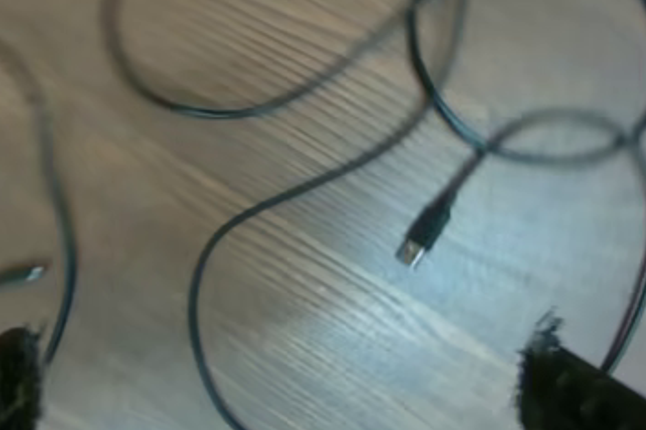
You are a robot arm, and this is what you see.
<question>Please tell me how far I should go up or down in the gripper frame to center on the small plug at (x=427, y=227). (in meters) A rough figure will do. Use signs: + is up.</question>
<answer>-0.12</answer>
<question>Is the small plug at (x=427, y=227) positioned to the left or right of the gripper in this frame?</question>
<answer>right</answer>
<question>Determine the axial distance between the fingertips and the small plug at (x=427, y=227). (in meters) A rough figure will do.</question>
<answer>0.23</answer>
